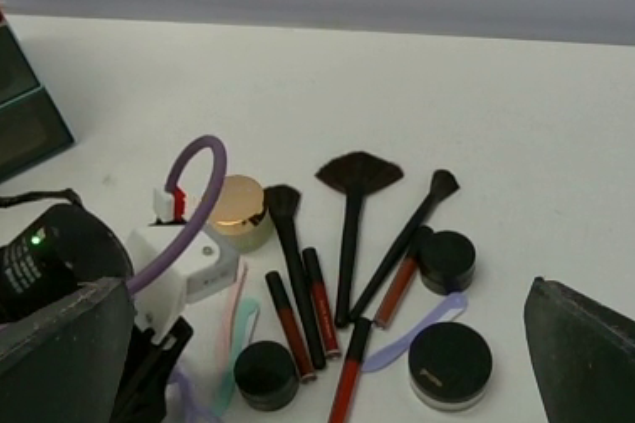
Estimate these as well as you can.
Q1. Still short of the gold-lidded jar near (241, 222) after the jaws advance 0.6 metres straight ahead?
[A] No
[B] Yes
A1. [A] No

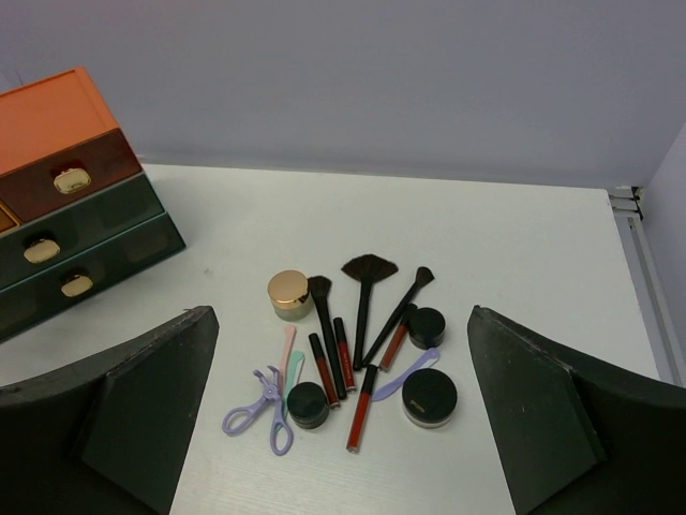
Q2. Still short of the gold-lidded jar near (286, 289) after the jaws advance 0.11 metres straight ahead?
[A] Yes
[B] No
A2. [A] Yes

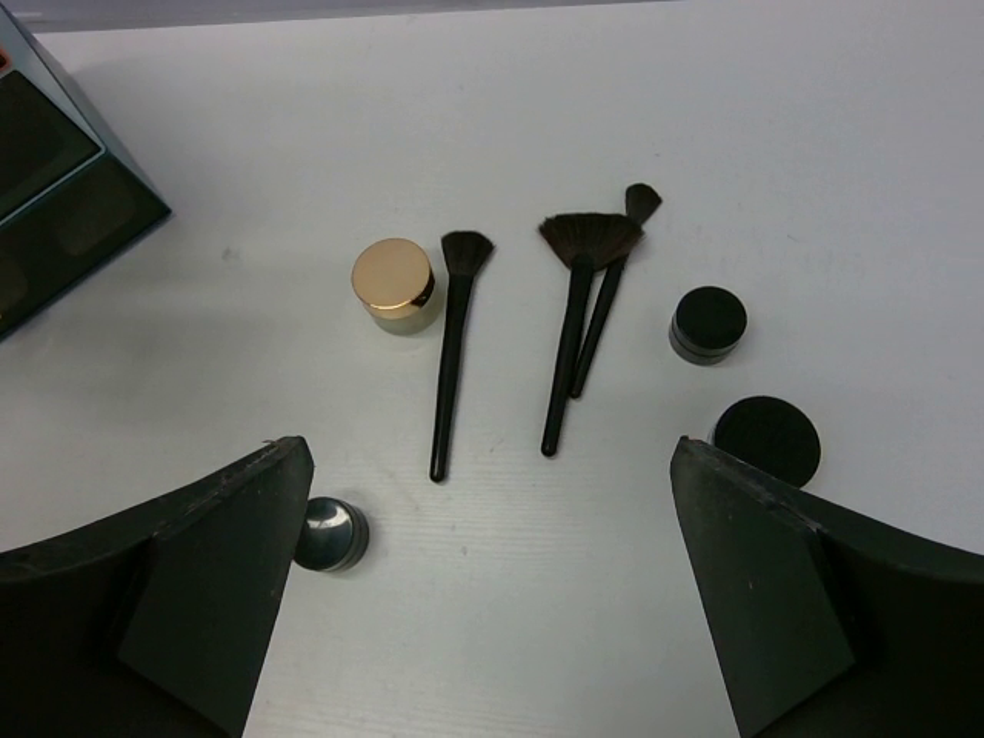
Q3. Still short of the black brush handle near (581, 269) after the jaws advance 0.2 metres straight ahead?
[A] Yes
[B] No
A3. [A] Yes

